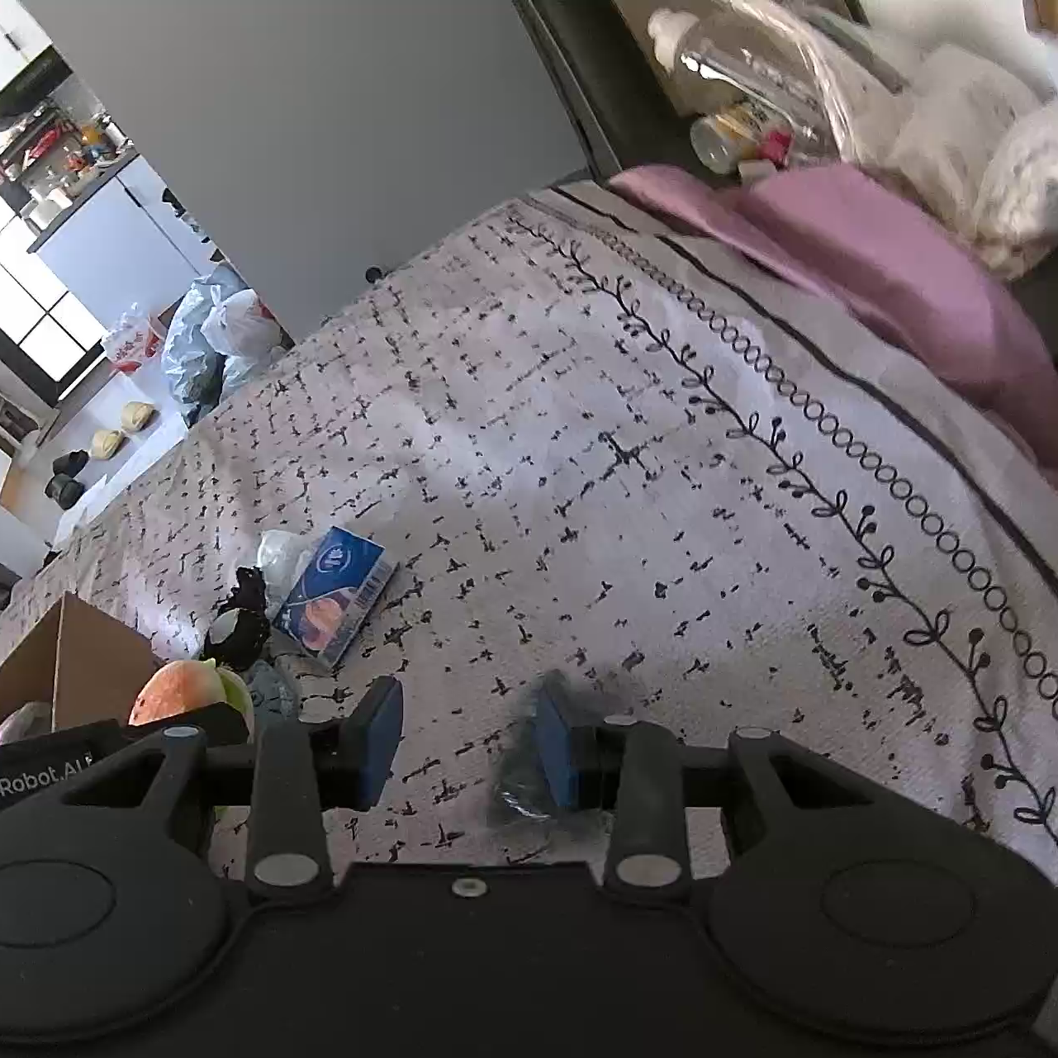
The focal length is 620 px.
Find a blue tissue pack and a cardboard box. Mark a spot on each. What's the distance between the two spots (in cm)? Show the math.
Blue tissue pack: pixel (325, 609), depth: about 32.9 cm
Cardboard box: pixel (82, 661), depth: about 30.8 cm
Gap in the image plane: about 15.5 cm
Depth gap = 32.9 - 30.8 = 2.1 cm
Total distance = sqrt(gap in the image plane^2 + depth gap^2) = sqrt(15.5^2 + 2.1^2) = 15.6 cm
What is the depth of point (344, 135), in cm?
117.7
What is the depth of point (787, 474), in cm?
25.4
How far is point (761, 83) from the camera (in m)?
0.400
